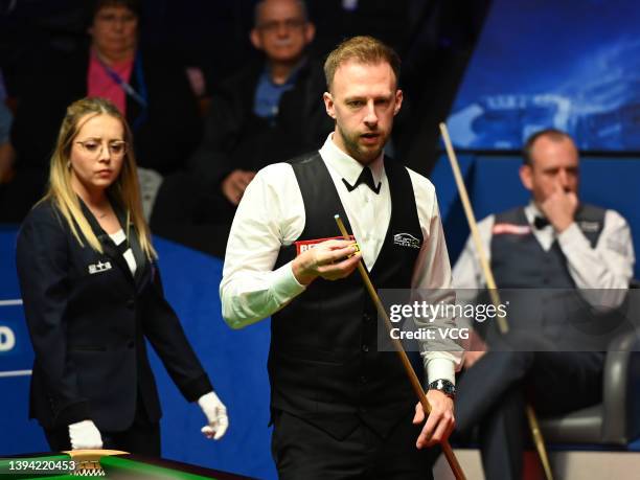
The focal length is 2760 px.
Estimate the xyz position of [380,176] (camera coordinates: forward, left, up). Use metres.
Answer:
(6.09, -0.13, 0.14)

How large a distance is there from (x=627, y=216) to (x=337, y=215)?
537cm

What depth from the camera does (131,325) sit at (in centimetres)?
727

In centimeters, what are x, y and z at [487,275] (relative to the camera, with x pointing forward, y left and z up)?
(966, -59, -12)

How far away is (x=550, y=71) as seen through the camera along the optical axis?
473 inches

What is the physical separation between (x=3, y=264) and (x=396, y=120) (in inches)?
105

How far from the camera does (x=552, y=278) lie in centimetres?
980

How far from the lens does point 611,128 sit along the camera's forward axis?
11555 millimetres

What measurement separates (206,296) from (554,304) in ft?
3.99

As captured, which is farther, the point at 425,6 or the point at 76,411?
the point at 425,6

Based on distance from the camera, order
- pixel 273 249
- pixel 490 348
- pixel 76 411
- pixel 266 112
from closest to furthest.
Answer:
1. pixel 273 249
2. pixel 76 411
3. pixel 490 348
4. pixel 266 112

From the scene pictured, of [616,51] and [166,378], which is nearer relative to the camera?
[166,378]

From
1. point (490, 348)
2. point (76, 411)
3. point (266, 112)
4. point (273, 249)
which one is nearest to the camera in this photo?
point (273, 249)

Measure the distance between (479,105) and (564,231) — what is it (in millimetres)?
2045

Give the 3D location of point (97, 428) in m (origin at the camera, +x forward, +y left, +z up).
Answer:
(7.10, 0.57, -0.48)

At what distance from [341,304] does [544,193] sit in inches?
167

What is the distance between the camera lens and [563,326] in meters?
9.40

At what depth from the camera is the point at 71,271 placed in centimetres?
708

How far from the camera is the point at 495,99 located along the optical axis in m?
11.9

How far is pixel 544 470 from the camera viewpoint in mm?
8734

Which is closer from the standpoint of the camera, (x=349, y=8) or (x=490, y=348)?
(x=490, y=348)

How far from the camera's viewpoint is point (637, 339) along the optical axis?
8.95m

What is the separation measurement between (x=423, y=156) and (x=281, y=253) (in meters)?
5.28
